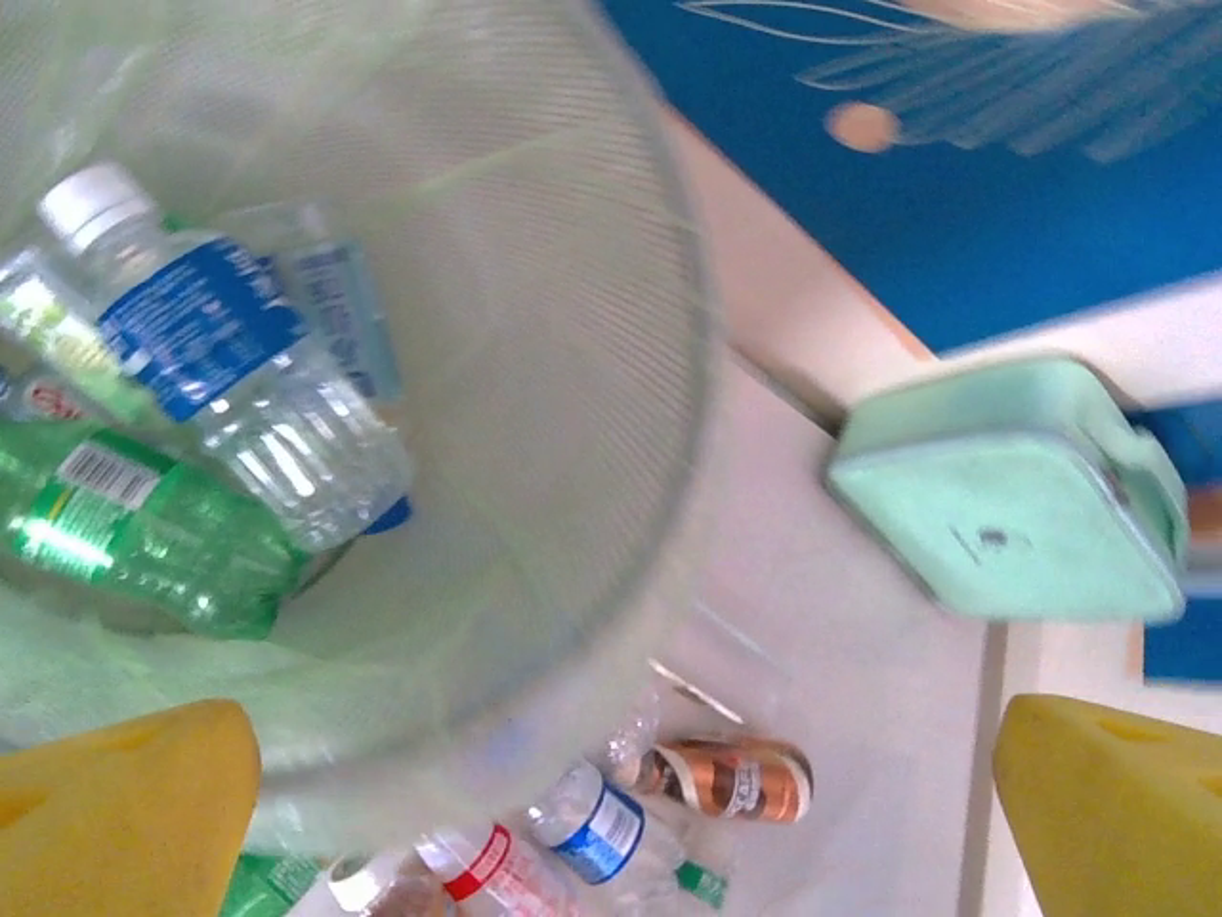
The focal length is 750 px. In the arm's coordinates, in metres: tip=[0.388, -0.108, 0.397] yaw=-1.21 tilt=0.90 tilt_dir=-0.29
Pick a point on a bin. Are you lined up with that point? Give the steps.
Bin: at (516, 478)
Going straight down, the gripper lands at: (328, 685)
Error right in the image ≈ 0.092 m
Error up in the image ≈ 0.076 m
Image right, in the arm's axes = (cos(yaw), sin(yaw)) = (cos(-1.21), sin(-1.21)) = (0.353, -0.936)
Image up, in the arm's axes = (-sin(yaw), cos(yaw)) = (0.936, 0.353)
Move = error right * image right + error up * image up = 0.092 * (0.353, -0.936) + 0.076 * (0.936, 0.353) = (0.104, -0.059) m
New position = tip + move = (0.388, -0.108) + (0.104, -0.059) = (0.492, -0.167) m
Distance to move = sqrt(0.104^2 + (-0.059)^2) = 0.120 m
Lined up (within 0.02 m)? 0.120 >= 0.02, so no
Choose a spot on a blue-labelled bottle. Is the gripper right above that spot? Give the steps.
Blue-labelled bottle: at (220, 344)
Going straight down, the gripper lands at: (328, 685)
Error right in the image ≈ -0.022 m
Error up in the image ≈ 0.115 m
Image right, in the arm's axes = (cos(yaw), sin(yaw)) = (cos(-1.21), sin(-1.21)) = (0.353, -0.936)
Image up, in the arm's axes = (-sin(yaw), cos(yaw)) = (0.936, 0.353)
Move = error right * image right + error up * image up = -0.022 * (0.353, -0.936) + 0.115 * (0.936, 0.353) = (0.100, 0.061) m
New position = tip + move = (0.388, -0.108) + (0.100, 0.061) = (0.488, -0.047) m
Distance to move = sqrt(0.100^2 + 0.061^2) = 0.117 m
Lined up (within 0.02 m)? 0.117 >= 0.02, so no
